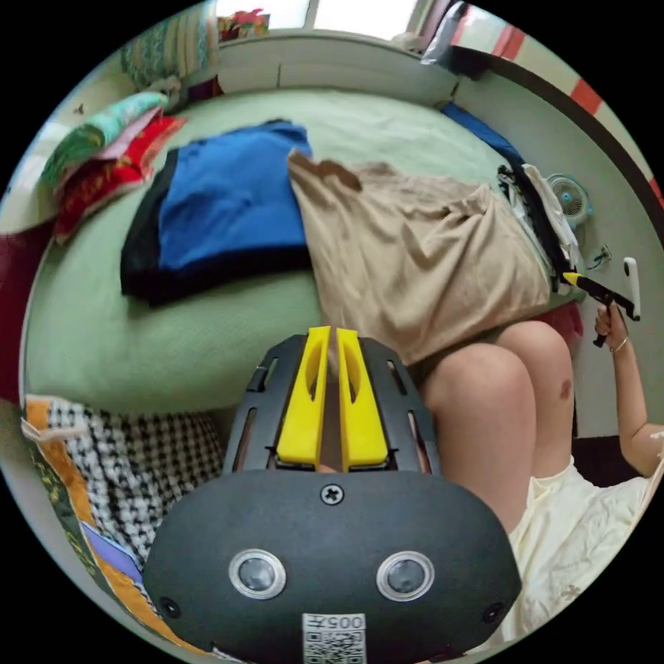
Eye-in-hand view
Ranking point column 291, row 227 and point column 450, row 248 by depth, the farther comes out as point column 450, row 248.
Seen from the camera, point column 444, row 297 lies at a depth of 11.8 inches.
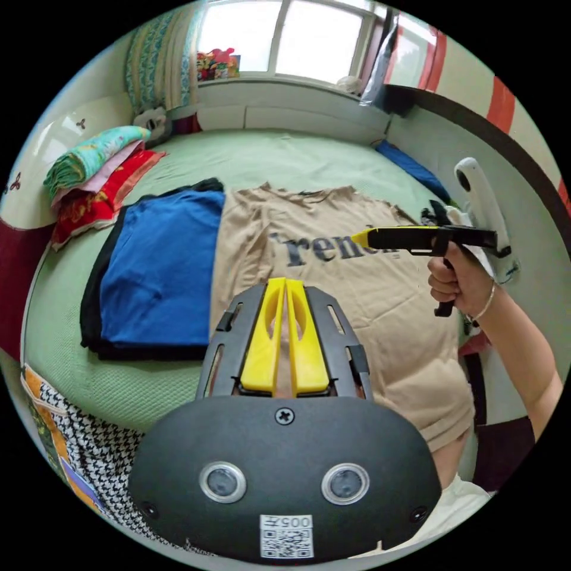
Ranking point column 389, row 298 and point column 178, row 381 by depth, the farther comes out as point column 389, row 298.
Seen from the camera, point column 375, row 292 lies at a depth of 13.5 inches.
